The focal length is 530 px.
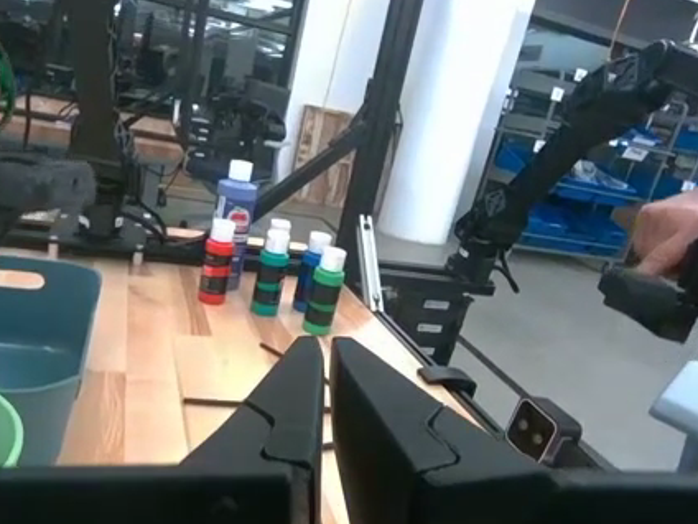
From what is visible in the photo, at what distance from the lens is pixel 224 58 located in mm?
3452

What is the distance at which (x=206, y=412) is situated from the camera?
0.43 metres

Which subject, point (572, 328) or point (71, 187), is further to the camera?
point (572, 328)

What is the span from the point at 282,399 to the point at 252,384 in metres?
0.43

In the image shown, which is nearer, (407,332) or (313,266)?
(313,266)

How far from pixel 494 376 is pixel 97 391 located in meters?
2.40

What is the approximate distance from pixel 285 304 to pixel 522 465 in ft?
2.12

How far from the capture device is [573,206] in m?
4.84

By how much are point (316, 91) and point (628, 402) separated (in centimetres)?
272.9

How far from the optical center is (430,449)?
64mm

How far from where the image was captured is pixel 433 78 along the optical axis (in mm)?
3695

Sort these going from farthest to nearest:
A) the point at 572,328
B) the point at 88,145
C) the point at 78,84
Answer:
the point at 572,328 > the point at 88,145 > the point at 78,84

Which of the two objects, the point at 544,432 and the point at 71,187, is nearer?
the point at 71,187

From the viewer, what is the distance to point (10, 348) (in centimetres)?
43.2

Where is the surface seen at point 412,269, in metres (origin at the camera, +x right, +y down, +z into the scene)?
(0.101, 0.013, 0.899)

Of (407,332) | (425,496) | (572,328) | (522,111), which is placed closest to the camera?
(425,496)

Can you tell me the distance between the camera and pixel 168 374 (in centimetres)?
46.9

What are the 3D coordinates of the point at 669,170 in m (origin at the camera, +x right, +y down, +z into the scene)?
(2.632, -0.756, 4.733)

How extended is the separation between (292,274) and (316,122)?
330.2cm

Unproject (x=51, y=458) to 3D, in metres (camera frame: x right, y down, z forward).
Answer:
(-0.177, 0.118, 0.297)

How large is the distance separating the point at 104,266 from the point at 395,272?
44.1 centimetres

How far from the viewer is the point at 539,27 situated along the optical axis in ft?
14.95

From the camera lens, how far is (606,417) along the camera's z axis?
95.07 inches
